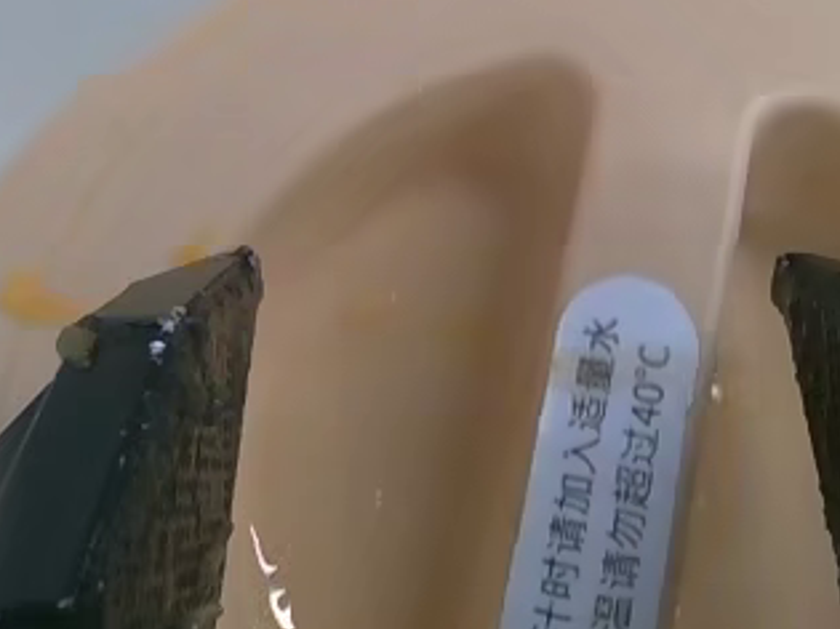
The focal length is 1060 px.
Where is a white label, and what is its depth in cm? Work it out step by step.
Pixel: (582, 609)
Edge pixels: (527, 504), (671, 527)
Size in pixels = √((671 - 527)² + (527 - 504)²) = 146 px
Real size ≈ 1.2 cm
Depth = focal length × real size / size in pixels = 1060 × 1.2 / 146 = 8.7 cm
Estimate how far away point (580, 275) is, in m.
0.103
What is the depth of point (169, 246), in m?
0.109
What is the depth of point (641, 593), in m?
0.087
